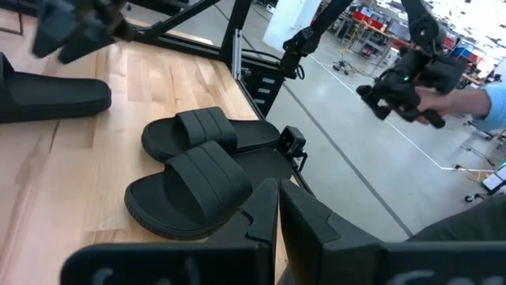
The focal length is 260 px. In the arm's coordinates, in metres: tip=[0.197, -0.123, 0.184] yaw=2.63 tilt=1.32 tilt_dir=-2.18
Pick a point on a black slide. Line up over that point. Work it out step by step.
Black slide: pixel (172, 134)
Spot straight below the gripper: below the image
Gap right in the image ≈ -0.074 m
Gap up in the image ≈ 0.224 m
Image right, in the arm's axes = (cos(yaw), sin(yaw)) = (cos(2.63), sin(2.63)) = (-0.872, 0.490)
Image up, in the arm's axes = (-sin(yaw), cos(yaw)) = (-0.490, -0.872)
Move = gap right × image right + gap up × image up = -0.074 × (-0.872, 0.490) + 0.224 × (-0.490, -0.872) = (-0.045, -0.232) m
Goal = tip + move = (0.197, -0.123) + (-0.045, -0.232) = (0.152, -0.355) m
Length of the move = √((-0.045)² + (-0.232)²) = 0.236 m
Lined up before moving (within 0.02 m)? 0.236 ≥ 0.02, so no
